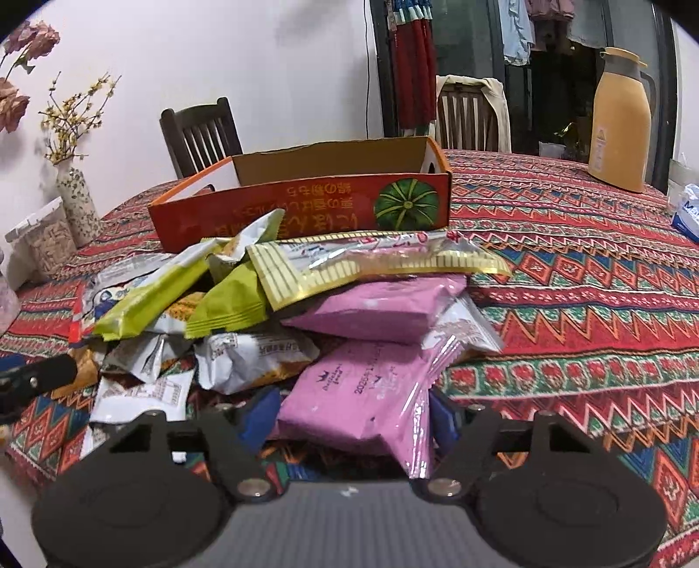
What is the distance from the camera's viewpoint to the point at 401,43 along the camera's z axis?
3.706ft

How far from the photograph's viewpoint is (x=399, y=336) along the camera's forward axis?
0.492 feet

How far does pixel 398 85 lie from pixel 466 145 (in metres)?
0.483

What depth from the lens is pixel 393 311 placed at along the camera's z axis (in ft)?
0.474

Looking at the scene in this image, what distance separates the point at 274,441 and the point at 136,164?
38.25 inches

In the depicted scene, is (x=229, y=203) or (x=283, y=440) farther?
(x=229, y=203)

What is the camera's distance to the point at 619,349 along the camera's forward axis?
171 mm

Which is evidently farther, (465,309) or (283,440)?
(465,309)

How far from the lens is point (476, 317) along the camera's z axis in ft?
0.624

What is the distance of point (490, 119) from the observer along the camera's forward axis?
1.365 meters

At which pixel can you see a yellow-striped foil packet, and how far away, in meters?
(372,266), 0.178 meters

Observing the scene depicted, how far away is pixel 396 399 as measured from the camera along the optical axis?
0.126 metres

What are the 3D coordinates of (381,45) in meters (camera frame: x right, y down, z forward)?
(0.170, -1.477, 1.316)

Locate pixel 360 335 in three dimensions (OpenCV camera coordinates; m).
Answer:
(0.005, 0.010, 0.161)

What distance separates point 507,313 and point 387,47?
1.742m

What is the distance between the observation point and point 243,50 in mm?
1162

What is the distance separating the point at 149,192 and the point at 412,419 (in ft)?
3.117

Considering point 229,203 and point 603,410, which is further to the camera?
point 229,203
